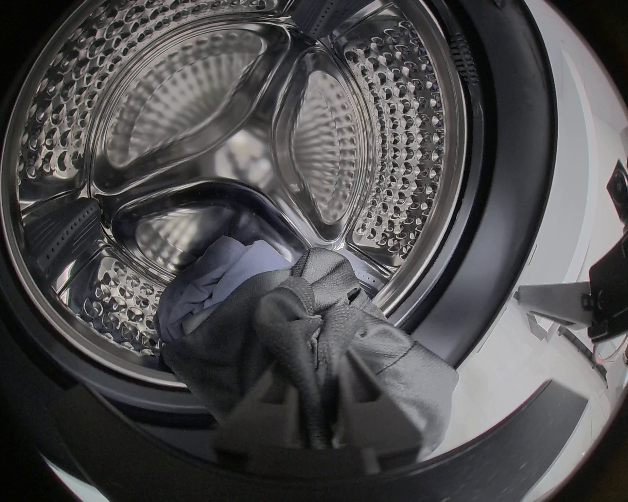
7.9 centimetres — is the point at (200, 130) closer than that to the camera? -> no
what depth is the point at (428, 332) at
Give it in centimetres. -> 11.1 centimetres
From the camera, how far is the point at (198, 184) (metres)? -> 0.202 metres
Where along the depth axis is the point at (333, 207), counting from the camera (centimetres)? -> 34.7 centimetres
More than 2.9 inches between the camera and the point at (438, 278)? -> yes
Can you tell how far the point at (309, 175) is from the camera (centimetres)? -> 28.3 centimetres
